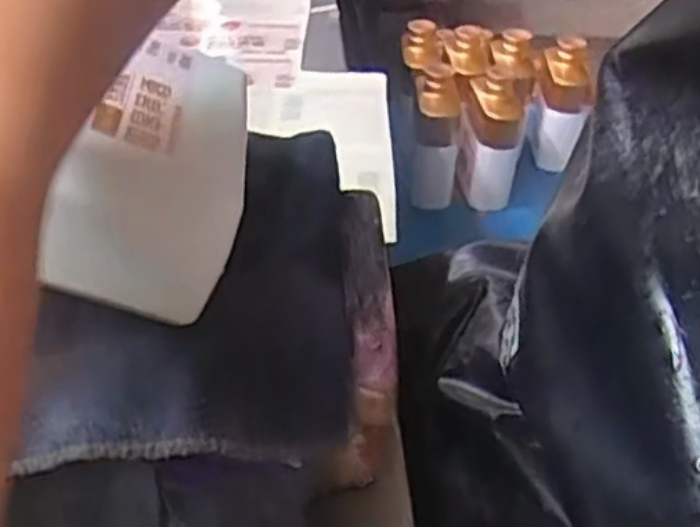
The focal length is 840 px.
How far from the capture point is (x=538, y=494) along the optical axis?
32.7cm

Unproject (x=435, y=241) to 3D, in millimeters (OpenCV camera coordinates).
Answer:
(111, -29, 1101)

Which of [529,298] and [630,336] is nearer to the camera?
[630,336]

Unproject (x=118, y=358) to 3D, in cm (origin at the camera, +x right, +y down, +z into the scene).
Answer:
(-7.0, 2.9, 25.3)

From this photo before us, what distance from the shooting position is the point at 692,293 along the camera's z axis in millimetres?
222

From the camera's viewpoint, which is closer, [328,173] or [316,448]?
[316,448]

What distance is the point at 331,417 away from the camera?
26.7 cm

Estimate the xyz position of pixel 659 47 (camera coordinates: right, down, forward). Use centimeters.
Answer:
(8.7, -6.0, 23.5)

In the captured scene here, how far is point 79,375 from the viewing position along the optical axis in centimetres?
25.0

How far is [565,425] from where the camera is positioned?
25.1 cm

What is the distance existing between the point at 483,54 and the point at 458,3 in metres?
1.342

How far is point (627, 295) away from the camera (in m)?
0.239

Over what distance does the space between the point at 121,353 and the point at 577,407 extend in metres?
0.137

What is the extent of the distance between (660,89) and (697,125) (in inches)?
0.79

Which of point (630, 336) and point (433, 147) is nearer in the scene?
point (630, 336)

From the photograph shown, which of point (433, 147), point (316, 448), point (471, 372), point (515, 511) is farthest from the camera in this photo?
point (433, 147)

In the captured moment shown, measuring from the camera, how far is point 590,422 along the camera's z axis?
241 millimetres

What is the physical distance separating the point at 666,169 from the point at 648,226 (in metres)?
0.017

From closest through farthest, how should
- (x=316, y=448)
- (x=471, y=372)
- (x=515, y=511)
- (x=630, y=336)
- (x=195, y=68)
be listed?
(x=630, y=336), (x=316, y=448), (x=195, y=68), (x=515, y=511), (x=471, y=372)

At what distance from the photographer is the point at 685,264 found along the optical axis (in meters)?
0.224

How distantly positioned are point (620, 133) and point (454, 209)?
84.7 cm

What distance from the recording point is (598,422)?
239 millimetres
